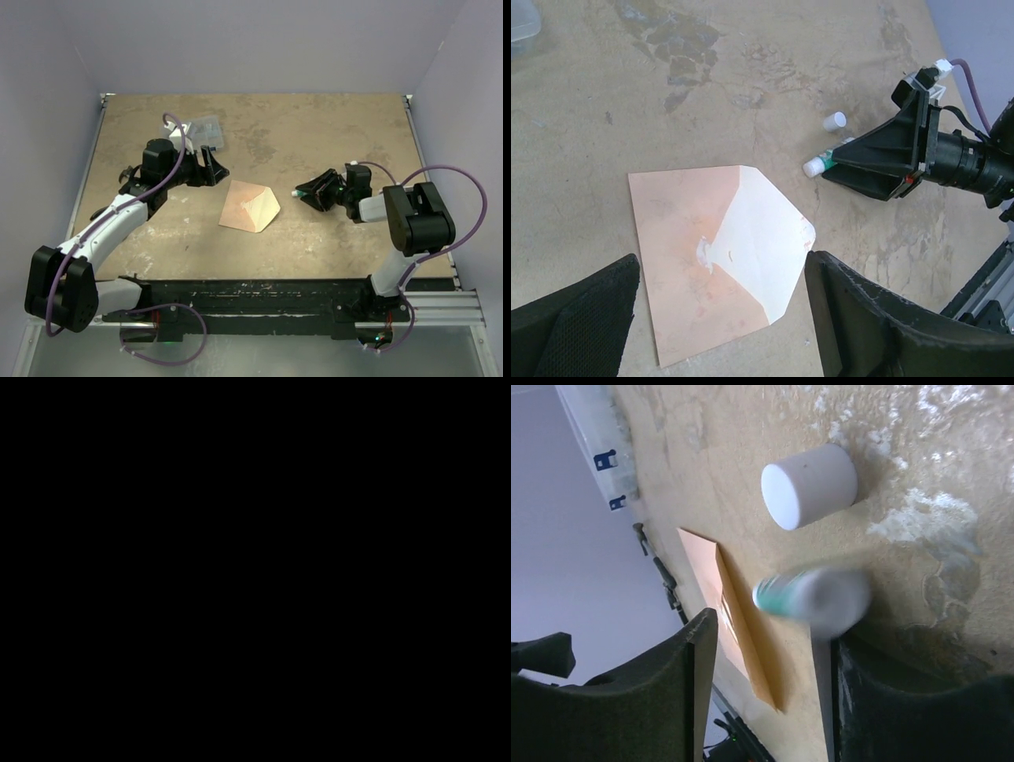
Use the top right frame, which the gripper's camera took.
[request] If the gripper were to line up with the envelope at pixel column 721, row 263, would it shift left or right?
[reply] Going by the photo, left.
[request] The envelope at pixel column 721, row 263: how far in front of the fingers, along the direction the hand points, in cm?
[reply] It's 9.2 centimeters.
